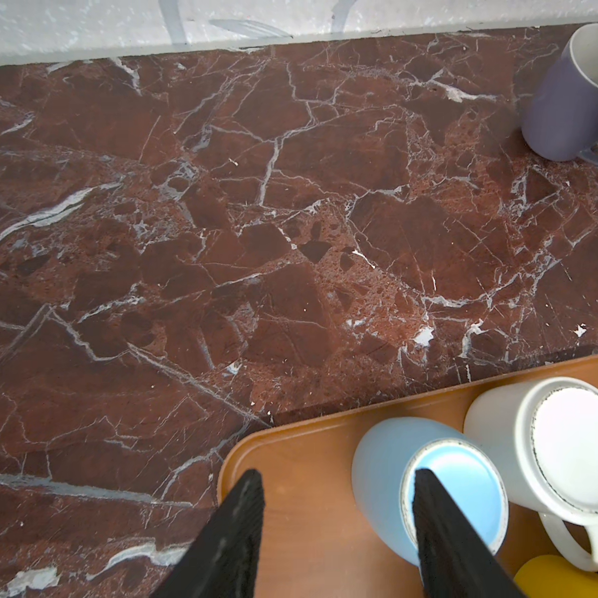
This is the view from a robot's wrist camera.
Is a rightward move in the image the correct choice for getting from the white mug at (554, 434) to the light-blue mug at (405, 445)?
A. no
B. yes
A. no
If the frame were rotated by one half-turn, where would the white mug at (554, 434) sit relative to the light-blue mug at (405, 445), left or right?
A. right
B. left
B. left
